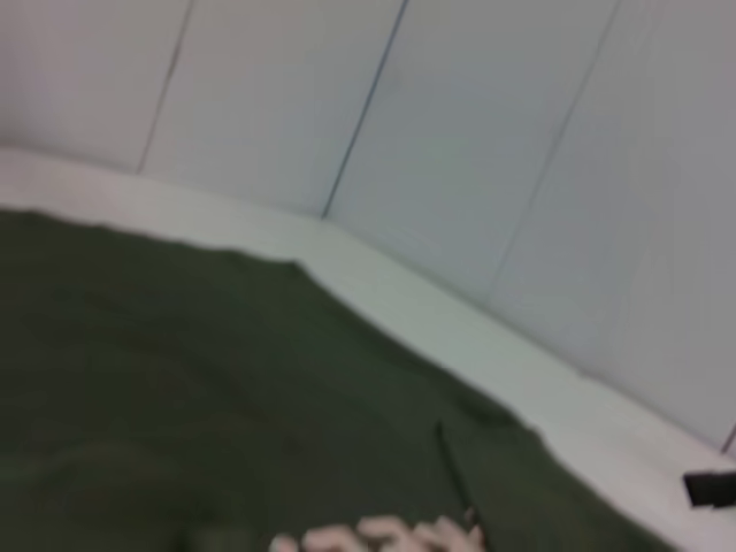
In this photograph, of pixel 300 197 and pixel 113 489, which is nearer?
pixel 113 489

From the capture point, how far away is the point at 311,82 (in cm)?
118.1

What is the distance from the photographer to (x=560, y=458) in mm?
614

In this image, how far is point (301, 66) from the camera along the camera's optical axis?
1156 mm

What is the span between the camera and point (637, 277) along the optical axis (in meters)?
0.953

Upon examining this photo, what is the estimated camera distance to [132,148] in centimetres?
103.1

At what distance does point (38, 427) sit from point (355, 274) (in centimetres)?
64.4

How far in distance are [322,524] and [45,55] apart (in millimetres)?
779

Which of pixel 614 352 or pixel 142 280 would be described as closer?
pixel 142 280

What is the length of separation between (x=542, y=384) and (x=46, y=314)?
0.558 m

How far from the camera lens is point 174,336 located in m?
0.521

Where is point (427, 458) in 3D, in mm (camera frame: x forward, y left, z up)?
(493, -48, -125)

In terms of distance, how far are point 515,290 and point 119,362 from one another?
73.3 centimetres

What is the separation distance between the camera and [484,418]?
60.9 cm

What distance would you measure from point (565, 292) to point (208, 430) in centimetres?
72.2

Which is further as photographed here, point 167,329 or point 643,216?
point 643,216

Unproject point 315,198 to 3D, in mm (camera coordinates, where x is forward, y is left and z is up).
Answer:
(1293, 81, 152)

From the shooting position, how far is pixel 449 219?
115.7 cm

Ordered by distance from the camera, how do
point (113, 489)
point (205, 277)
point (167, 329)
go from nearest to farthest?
point (113, 489) → point (167, 329) → point (205, 277)

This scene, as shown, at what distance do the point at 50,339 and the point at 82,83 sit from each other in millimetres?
613

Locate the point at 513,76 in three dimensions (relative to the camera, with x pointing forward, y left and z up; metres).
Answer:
(1.100, -0.240, 0.319)

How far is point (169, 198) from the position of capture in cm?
96.8

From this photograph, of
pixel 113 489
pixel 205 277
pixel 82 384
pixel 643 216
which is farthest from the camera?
pixel 643 216
